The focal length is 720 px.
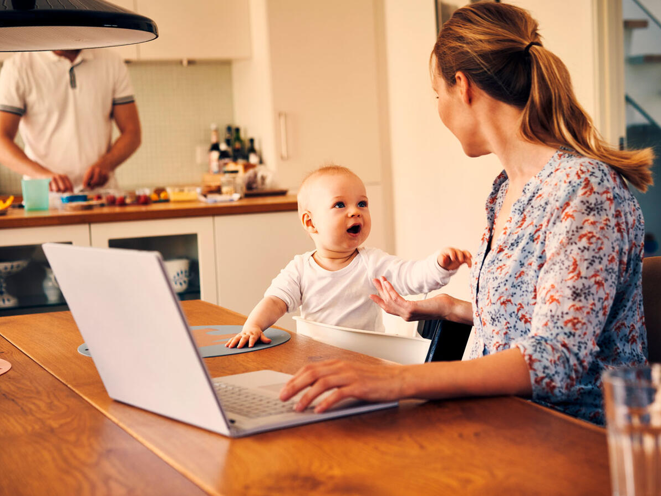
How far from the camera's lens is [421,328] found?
159 centimetres

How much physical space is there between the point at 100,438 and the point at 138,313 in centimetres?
17

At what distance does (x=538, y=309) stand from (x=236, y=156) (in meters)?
4.07

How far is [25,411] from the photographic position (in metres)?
0.99

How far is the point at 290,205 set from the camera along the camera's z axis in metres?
3.08

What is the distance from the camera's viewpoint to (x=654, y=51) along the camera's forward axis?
9.27ft

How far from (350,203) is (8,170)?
140 inches

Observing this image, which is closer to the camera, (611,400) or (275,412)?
(611,400)

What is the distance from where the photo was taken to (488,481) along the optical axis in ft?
2.15

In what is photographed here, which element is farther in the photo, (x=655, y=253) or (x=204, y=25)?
(x=204, y=25)

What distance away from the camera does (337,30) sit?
4332mm

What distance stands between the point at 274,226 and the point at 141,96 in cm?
231

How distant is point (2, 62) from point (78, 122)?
1.32 m

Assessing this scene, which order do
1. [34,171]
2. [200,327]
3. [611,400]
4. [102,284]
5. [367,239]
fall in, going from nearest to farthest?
[611,400], [102,284], [200,327], [34,171], [367,239]

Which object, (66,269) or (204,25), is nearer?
(66,269)

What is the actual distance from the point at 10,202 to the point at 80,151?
33.1 inches

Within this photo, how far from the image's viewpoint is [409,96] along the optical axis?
4.21m

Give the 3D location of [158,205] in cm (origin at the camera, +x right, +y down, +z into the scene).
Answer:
(-76, -19, 320)

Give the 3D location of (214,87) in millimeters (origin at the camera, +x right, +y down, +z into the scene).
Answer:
(-818, -1127, 5074)

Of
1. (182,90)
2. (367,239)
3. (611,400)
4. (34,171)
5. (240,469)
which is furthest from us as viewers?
(182,90)

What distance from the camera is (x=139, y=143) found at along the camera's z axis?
3.69 metres

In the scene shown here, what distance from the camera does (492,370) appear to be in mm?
885

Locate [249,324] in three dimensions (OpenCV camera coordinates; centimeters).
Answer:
(-16, 15, 140)
